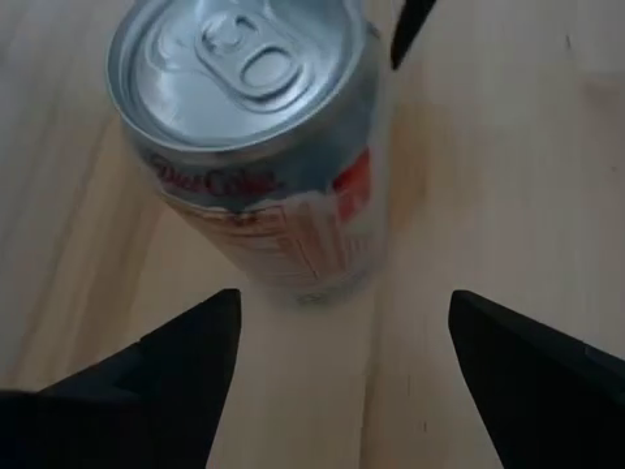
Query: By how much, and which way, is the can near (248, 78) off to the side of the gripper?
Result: left: 0.9 in
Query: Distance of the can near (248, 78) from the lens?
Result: 3.3 in
